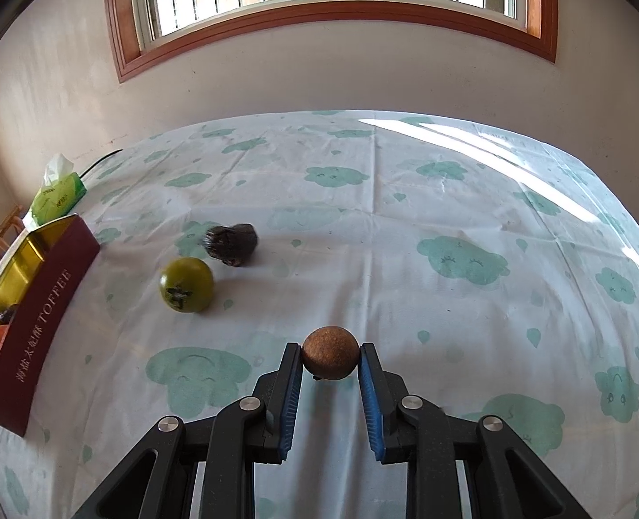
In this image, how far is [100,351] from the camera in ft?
0.475

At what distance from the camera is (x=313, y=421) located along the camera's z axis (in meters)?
0.113

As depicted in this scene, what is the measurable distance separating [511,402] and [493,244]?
125 mm

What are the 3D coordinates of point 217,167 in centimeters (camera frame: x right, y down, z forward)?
(-13.0, -11.9, 31.8)

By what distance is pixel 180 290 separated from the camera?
0.478 feet

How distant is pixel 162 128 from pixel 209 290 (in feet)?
3.419

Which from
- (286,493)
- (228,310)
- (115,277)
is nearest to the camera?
(286,493)

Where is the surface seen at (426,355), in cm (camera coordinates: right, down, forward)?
(5.7, 5.1, 13.1)

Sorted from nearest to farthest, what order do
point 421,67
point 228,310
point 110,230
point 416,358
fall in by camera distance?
point 416,358
point 228,310
point 110,230
point 421,67

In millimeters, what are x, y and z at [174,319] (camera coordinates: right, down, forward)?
(-98, 39, 161)

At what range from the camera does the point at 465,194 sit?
236 mm

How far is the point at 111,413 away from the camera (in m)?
0.113

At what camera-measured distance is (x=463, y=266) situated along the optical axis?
172 mm

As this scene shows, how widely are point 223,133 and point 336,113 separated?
201mm

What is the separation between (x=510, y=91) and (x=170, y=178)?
3.017 feet

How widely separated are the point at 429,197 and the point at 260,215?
0.503 feet

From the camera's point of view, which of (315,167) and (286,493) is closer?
(286,493)

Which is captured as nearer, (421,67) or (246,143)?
(246,143)

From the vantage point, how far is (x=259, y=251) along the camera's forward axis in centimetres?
19.8

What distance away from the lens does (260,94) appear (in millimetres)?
749

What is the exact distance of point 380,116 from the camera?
1.368 feet

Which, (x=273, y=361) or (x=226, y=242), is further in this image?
(x=226, y=242)

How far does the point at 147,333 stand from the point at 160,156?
38.2cm
